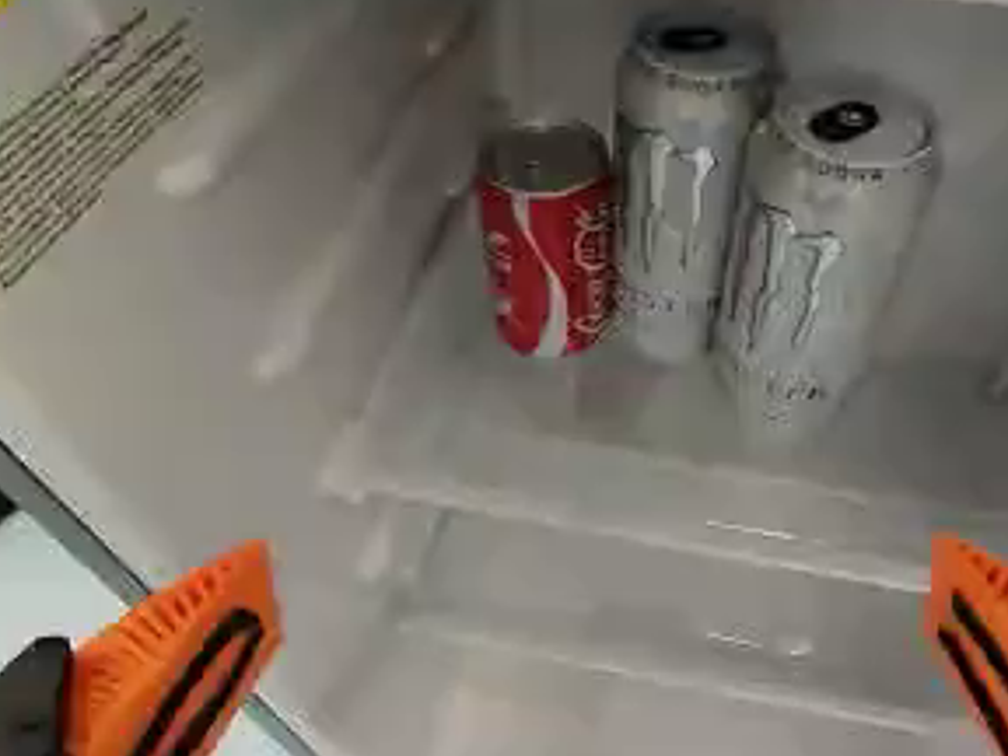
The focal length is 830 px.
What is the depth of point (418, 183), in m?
0.411
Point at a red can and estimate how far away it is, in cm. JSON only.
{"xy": [547, 169], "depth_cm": 33.8}
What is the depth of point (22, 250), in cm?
19.3
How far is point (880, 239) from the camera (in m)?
0.283
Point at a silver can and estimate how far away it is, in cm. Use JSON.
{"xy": [694, 78], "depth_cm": 29.1}
